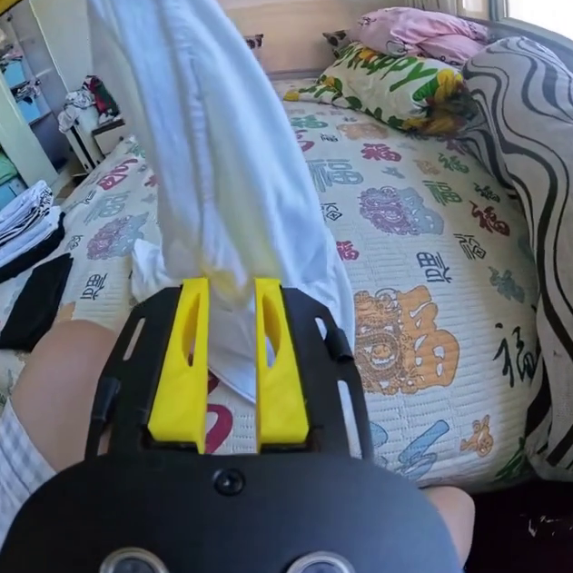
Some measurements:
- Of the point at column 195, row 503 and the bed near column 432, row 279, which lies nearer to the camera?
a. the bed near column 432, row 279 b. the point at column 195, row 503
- b
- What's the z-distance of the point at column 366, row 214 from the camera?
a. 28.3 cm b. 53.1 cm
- b
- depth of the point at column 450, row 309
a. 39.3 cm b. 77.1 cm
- a
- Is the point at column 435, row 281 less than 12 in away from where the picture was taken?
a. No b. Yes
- a
